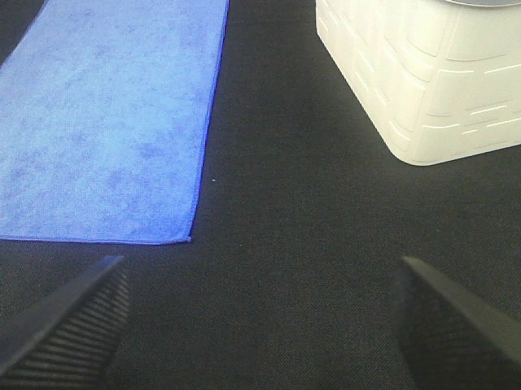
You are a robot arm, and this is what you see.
(1) What lateral and vertical jog brings the TCP onto the line toward the cream ribbed plastic bin @ 423,81?
A: left: 5.3 inches, down: 1.2 inches
B: left: 5.3 inches, up: 1.2 inches
C: right: 5.3 inches, down: 1.2 inches
D: right: 5.3 inches, up: 1.2 inches
Solution: D
(2) How far must the jaws travel forward to reach the level of the cream ribbed plastic bin @ 423,81?
A: 18.4 inches
B: 9.1 inches
Solution: B
